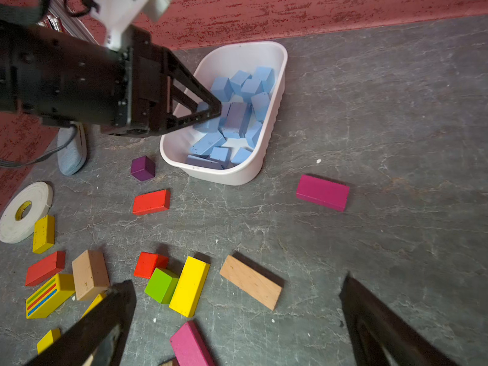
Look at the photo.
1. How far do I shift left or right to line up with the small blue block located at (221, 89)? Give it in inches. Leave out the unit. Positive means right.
-1.2
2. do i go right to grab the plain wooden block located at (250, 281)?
yes
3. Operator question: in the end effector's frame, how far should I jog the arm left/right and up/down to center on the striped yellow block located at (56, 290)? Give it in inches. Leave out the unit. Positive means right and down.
(-10.4, 7.6)
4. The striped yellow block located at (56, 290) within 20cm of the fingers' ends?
no
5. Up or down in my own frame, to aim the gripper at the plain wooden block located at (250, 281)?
down
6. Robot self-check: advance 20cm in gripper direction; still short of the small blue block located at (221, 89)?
yes
